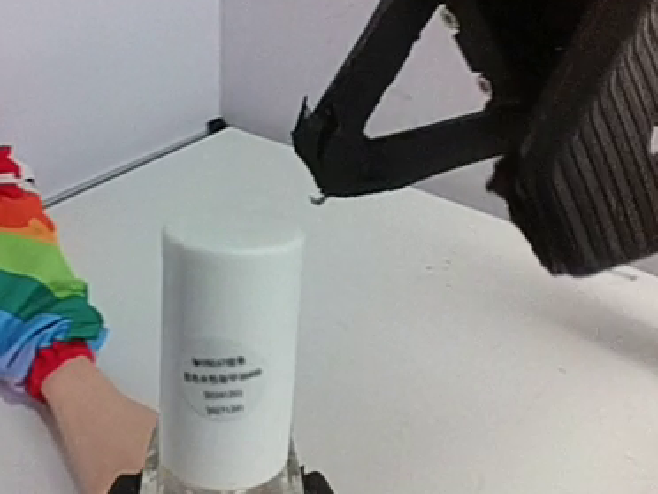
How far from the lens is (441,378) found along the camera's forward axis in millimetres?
489

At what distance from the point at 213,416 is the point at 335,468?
1.192 feet

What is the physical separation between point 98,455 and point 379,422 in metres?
0.206

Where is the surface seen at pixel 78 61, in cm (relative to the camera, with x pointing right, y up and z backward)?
(-30.8, 23.0, -67.7)

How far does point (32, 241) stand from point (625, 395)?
20.40 inches

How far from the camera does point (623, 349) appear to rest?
0.529m

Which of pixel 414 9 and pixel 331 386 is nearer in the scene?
pixel 414 9

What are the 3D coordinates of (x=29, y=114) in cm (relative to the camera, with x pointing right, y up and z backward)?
(-35.6, 15.6, -64.3)

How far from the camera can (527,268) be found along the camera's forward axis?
0.639m

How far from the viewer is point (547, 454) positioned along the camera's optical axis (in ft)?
1.387

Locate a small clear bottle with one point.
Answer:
(230,360)

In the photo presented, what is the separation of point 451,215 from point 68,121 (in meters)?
0.495

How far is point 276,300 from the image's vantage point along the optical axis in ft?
0.216

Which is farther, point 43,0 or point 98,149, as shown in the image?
point 98,149

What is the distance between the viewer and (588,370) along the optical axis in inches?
19.82

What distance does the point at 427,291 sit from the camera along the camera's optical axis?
59.1cm

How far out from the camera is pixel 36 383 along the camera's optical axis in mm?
389

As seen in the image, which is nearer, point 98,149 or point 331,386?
point 331,386
